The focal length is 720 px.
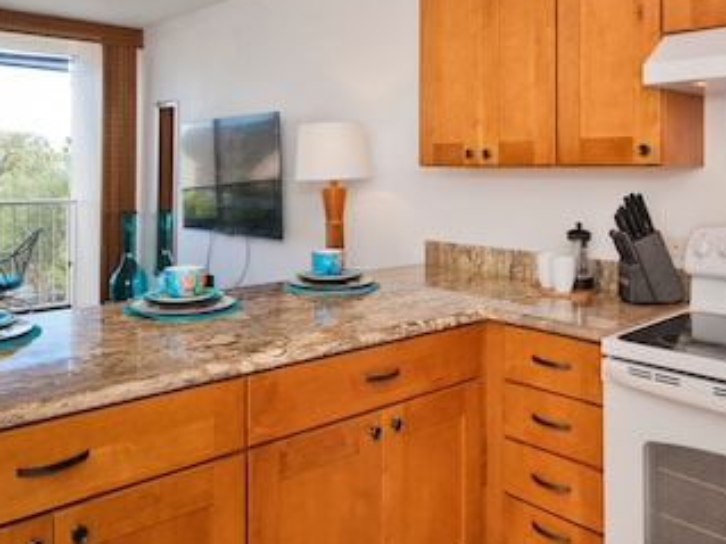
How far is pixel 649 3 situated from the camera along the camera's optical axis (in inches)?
82.7

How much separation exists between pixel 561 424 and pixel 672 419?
0.38 metres

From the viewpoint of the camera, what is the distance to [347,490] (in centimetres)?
186

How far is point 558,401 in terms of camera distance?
2.02m

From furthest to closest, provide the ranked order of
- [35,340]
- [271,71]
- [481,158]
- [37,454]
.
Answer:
[271,71], [481,158], [35,340], [37,454]

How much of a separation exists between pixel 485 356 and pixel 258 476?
0.86 meters

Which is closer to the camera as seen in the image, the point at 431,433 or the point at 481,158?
the point at 431,433

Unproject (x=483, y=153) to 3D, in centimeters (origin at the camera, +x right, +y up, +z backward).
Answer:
(45, 44, -264)

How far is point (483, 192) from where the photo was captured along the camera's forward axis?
3028 mm

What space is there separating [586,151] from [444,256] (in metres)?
1.01

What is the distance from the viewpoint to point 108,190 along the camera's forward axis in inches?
218

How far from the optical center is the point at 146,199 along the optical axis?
5720 millimetres

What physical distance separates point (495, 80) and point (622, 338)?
116cm

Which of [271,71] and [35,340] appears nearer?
[35,340]

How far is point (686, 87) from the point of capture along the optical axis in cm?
209

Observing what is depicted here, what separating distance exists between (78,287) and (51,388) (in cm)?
474

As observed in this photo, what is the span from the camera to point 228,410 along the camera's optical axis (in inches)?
62.3

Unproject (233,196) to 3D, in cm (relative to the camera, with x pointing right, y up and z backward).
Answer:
(-81, 48, -453)

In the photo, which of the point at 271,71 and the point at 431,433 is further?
the point at 271,71

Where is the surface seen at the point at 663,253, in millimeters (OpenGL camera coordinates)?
(961, 61, -2275)

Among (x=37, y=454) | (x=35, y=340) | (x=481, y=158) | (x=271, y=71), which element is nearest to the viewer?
(x=37, y=454)

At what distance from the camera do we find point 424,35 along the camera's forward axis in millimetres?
2788

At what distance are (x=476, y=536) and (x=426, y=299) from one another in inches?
29.5
